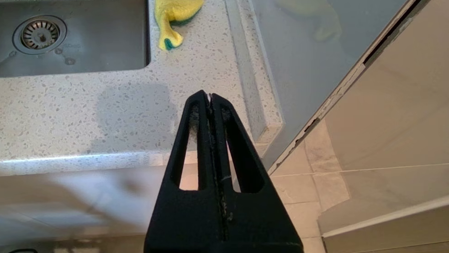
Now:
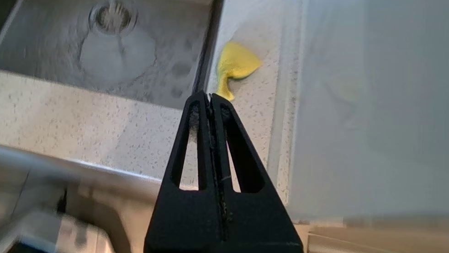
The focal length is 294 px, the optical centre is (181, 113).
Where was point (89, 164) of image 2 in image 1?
[16, 165]
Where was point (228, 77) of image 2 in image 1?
[170, 21]
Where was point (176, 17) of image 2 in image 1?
[110, 17]
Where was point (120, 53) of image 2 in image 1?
[55, 66]
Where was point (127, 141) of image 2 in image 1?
[62, 123]
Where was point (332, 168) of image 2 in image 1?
[324, 27]
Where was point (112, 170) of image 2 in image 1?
[48, 164]
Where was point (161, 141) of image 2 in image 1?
[106, 110]
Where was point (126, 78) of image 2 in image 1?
hidden
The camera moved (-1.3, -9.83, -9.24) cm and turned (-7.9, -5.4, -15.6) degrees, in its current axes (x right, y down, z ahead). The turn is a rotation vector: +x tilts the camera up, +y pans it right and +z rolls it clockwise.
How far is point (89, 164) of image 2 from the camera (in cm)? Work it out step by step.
In image 1: (16, 165)
Lens distortion: small
With the camera's turn undone = (16, 165) rotated by (7.9, 5.4, 15.6) degrees = (49, 83)
Parallax in y = 83 - 164 = -81 px
Pixels from centre = 83 - 113 = -30 px
Depth = (focal length * move down - pixels from centre * move ahead) / parallax = (294 * (-9.83) - (-30) * (-9.24)) / (-81) = (-2890.02 - 277.2) / (-81) = -3167.22 / (-81) = 39.1 cm
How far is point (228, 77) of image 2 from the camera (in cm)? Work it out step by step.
In image 1: (170, 21)
Lens distortion: small
With the camera's turn undone = (170, 21) rotated by (7.9, 5.4, 15.6) degrees = (230, -22)
Parallax in y = -22 - 77 = -99 px
Pixels from centre = -22 - 113 = -135 px
Depth = (focal length * move down - pixels from centre * move ahead) / parallax = (294 * (-9.83) - (-135) * (-9.24)) / (-99) = (-2890.02 - 1247.4) / (-99) = -4137.42 / (-99) = 41.8 cm
